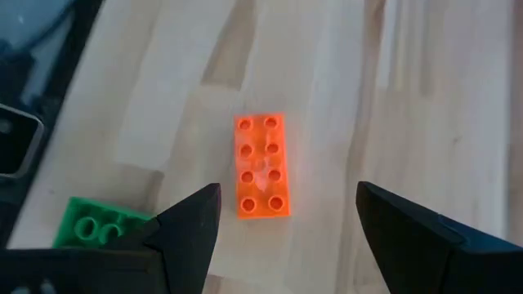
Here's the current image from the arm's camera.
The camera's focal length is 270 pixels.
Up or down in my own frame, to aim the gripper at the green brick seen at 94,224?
down
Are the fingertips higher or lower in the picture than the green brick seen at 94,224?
higher
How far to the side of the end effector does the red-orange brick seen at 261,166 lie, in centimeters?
left: 1.3 cm
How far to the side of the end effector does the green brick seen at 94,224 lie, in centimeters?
left: 11.5 cm
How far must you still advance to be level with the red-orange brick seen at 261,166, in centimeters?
~5.1 cm
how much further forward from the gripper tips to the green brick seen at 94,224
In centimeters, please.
~3.6 cm
